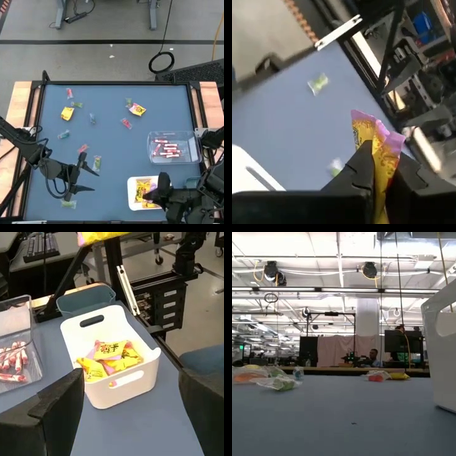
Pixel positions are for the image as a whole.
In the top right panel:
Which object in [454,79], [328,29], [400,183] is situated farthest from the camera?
[328,29]

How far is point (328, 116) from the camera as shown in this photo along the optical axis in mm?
499

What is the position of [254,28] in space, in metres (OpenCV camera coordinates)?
(-0.555, -0.522, 1.293)

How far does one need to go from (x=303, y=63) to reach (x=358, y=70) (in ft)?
0.73

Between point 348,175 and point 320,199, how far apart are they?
0.03 meters

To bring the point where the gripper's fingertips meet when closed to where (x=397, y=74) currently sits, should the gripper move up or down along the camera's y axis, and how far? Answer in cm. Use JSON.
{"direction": "up", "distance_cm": 7.7}

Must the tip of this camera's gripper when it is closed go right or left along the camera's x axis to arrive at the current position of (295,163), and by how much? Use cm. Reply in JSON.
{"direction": "left", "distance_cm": 10.9}

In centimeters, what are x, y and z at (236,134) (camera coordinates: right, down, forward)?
(-17.2, 3.5, 33.3)

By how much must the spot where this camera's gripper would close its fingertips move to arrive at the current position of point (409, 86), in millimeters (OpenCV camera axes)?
(95, -62, 234)

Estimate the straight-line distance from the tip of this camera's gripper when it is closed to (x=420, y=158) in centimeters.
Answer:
74.6

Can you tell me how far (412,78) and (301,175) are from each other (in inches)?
10.68

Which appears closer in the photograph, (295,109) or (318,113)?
(295,109)

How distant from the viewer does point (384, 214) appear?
78 mm

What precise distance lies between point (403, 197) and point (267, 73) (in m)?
0.41

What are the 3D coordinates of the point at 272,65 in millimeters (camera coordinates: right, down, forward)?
(-149, -97, 430)

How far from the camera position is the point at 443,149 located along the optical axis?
364.3 centimetres

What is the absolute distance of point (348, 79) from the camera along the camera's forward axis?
610 mm

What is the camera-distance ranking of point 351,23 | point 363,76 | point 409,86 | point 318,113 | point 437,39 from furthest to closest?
1. point 437,39
2. point 363,76
3. point 351,23
4. point 318,113
5. point 409,86

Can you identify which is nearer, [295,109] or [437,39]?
[295,109]

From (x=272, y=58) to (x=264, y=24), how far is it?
108.9cm

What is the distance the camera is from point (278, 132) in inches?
15.33

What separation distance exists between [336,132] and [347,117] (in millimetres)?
66

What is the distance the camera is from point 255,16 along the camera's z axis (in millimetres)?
1322

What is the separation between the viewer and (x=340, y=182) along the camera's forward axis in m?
0.06

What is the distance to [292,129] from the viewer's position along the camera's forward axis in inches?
16.24

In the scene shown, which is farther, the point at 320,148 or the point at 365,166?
the point at 320,148

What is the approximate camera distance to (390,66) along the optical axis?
1.151 feet
